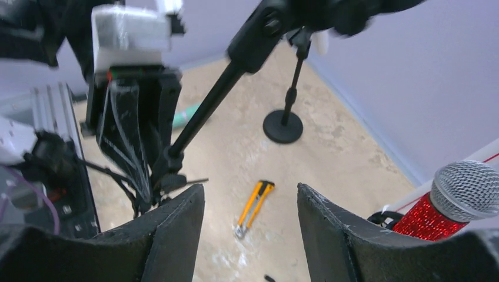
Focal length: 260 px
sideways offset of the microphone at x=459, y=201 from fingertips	Right: 17.1 cm
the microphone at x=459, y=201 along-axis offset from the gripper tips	2.6 cm
